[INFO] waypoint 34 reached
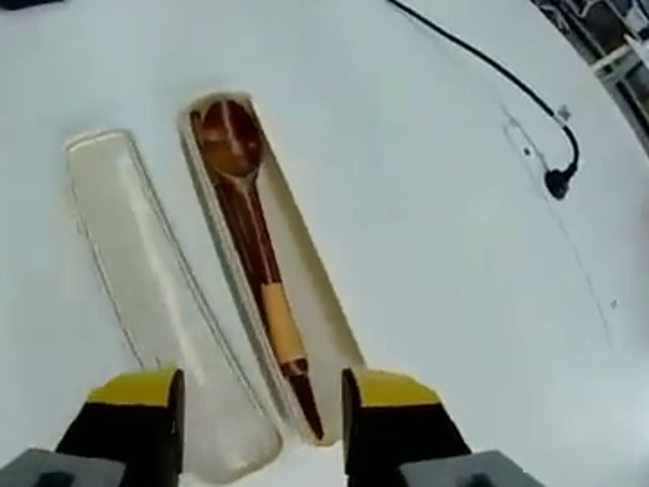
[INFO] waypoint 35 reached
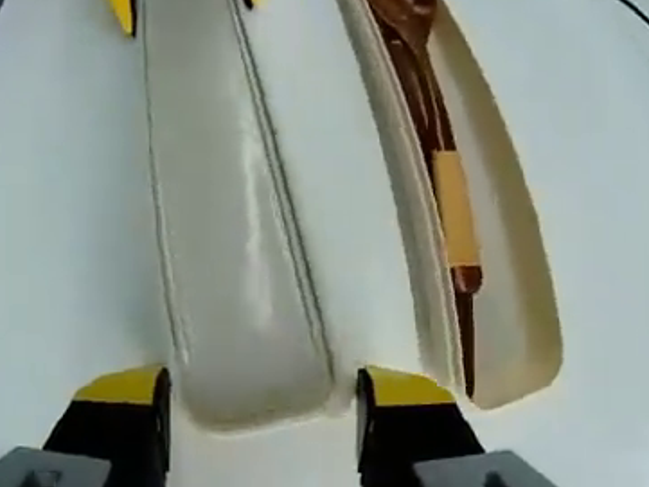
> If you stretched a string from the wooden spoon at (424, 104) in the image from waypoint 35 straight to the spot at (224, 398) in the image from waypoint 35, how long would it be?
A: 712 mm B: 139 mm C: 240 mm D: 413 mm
B
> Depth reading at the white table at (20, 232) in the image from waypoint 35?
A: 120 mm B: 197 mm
A
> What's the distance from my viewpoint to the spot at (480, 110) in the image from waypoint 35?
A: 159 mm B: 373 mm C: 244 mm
A
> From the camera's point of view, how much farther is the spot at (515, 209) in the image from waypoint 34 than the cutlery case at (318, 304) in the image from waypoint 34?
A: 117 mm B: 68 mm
A
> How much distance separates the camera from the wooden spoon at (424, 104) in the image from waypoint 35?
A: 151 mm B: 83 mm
A
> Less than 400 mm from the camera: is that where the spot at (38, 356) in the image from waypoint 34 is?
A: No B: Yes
B
